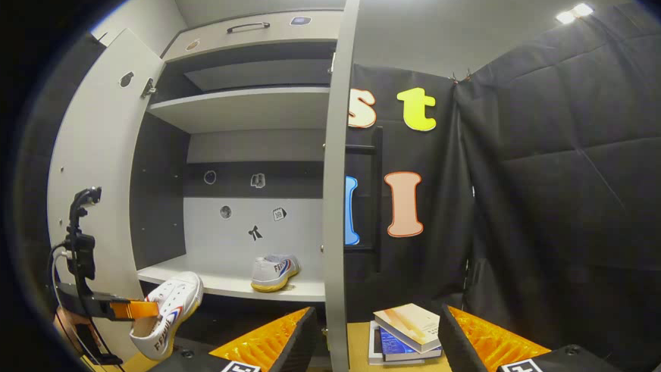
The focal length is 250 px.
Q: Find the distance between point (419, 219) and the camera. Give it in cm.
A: About 109 cm.
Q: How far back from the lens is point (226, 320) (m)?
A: Roughly 0.59 m from the viewpoint.
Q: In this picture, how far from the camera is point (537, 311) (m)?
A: The camera is 0.50 m from point (537, 311).
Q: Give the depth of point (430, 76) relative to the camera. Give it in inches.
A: Close to 49 in.
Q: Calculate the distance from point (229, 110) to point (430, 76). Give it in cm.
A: The distance is about 121 cm.
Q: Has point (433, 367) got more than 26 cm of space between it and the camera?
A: Yes.
